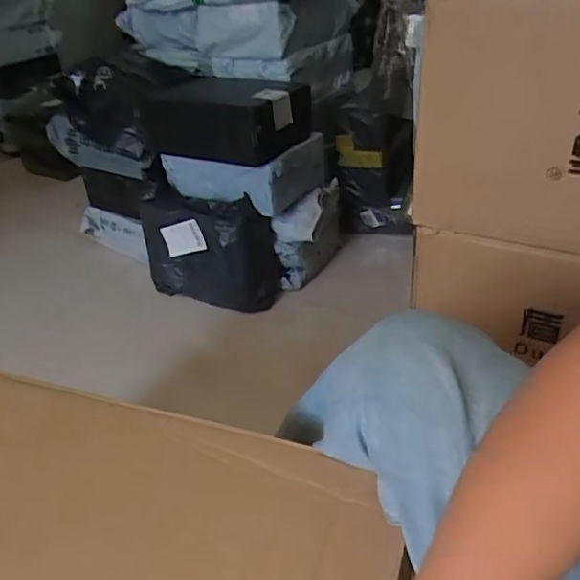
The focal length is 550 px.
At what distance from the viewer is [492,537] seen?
315mm

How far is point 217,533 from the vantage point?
46.2 centimetres

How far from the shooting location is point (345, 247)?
1.618 m

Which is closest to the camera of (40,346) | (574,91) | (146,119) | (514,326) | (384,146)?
(574,91)

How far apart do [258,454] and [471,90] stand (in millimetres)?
546

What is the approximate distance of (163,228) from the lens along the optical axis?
1337mm

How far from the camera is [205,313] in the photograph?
1.437 m

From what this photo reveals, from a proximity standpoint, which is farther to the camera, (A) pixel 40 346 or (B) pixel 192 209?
(A) pixel 40 346

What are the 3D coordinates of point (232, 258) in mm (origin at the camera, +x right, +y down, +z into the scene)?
(-137, -74, 1290)

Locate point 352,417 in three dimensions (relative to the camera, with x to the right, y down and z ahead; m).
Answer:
(0.056, 0.114, 0.488)

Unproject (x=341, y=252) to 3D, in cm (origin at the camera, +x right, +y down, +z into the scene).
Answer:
(15.2, -11.2, 161.7)

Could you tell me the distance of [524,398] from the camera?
0.320 meters

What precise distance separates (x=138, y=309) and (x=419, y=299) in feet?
3.521

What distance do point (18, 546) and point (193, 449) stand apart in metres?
0.169

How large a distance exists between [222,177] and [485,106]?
67.6 cm

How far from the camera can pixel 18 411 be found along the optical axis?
0.606 metres

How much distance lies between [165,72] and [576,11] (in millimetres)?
1233

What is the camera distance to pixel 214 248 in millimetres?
1281

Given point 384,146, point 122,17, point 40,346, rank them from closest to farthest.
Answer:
point 384,146 → point 122,17 → point 40,346

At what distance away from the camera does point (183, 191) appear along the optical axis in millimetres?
1378

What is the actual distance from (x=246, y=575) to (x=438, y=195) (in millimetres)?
638

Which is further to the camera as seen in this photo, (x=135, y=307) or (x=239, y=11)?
(x=135, y=307)

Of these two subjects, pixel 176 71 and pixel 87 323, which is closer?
pixel 176 71
